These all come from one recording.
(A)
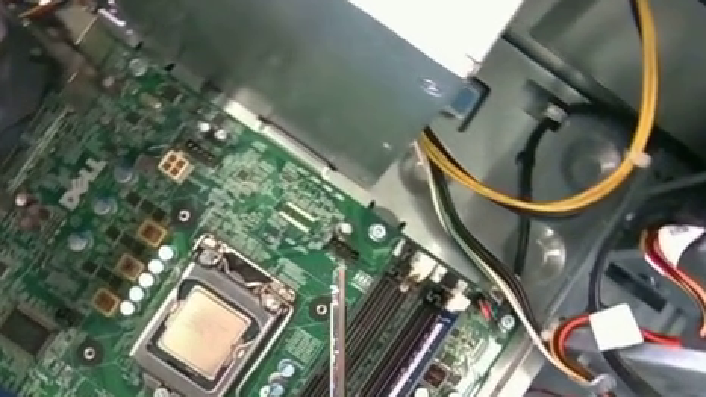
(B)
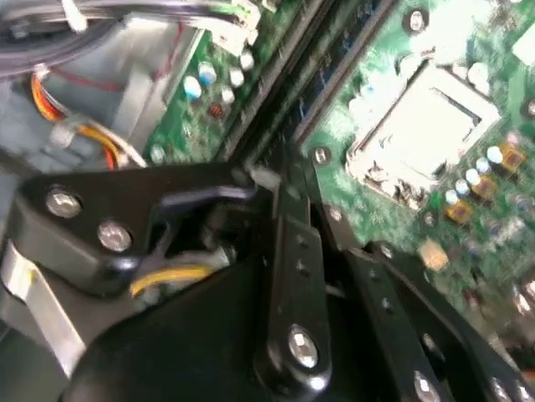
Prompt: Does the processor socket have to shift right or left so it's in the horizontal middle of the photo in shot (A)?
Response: Right

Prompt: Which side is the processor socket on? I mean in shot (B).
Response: Right

